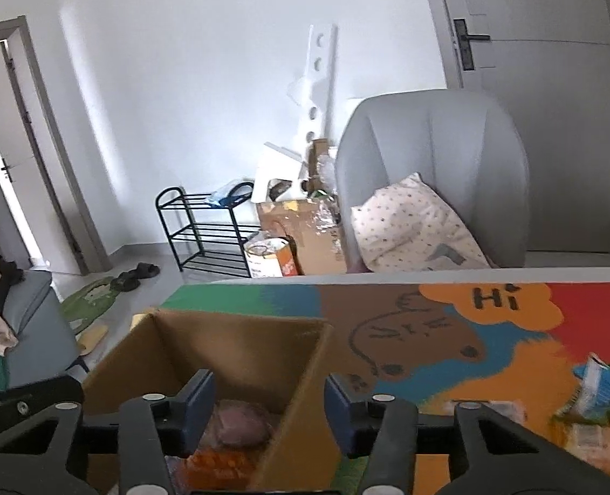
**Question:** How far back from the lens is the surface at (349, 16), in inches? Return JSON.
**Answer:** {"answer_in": 63.5}

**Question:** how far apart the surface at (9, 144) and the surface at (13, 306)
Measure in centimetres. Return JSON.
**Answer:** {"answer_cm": 193.7}

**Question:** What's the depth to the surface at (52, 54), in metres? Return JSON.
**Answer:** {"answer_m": 2.201}

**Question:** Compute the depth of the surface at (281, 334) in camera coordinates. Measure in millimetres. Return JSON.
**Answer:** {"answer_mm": 270}

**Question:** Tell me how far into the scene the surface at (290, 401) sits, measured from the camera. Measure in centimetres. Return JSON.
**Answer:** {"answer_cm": 29.4}

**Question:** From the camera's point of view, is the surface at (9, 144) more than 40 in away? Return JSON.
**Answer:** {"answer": true}

